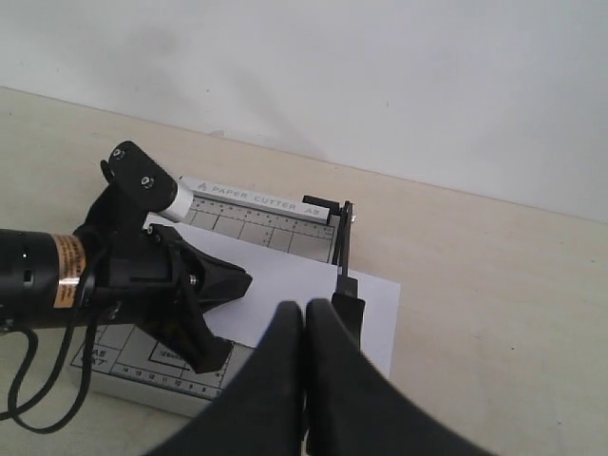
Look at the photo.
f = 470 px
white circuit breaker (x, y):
not in the image
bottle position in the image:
not in view
